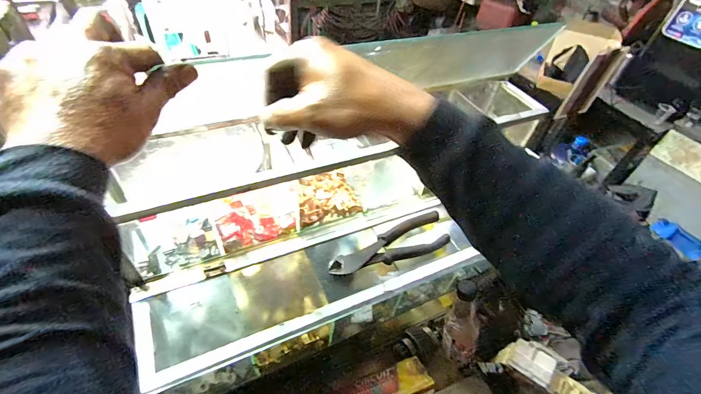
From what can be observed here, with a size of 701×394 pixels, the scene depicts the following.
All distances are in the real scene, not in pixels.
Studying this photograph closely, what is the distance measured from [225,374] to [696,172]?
217.1cm

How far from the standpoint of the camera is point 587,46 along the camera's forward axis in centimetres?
193.5

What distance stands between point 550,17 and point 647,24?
49.1 centimetres

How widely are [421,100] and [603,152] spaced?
2302 millimetres

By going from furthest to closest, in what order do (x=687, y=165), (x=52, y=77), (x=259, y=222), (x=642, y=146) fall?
(x=642, y=146), (x=687, y=165), (x=259, y=222), (x=52, y=77)

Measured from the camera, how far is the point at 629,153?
189.7 cm

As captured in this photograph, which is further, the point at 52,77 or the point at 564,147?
the point at 564,147

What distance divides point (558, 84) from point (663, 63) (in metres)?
0.610

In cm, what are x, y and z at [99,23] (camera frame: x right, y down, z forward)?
(-19.7, -13.6, 26.8)

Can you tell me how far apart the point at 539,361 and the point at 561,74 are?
1.897 metres

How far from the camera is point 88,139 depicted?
0.228 m

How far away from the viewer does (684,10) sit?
1599 mm

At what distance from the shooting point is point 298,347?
0.430m

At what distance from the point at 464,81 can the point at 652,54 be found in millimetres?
2033

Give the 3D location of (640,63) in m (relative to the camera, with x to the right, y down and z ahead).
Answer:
(1.635, -0.751, 1.923)

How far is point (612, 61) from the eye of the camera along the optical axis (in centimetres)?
74.8

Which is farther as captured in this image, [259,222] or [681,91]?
[681,91]

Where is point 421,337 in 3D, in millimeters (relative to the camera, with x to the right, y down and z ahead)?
(126, 249, 605)

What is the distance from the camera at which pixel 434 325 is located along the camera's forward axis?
635mm

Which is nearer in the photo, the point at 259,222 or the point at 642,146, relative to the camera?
the point at 259,222

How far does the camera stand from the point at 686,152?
1.647 m

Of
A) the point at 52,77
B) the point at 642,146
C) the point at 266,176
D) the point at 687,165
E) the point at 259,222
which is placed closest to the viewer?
the point at 52,77

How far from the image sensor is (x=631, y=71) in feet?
6.635
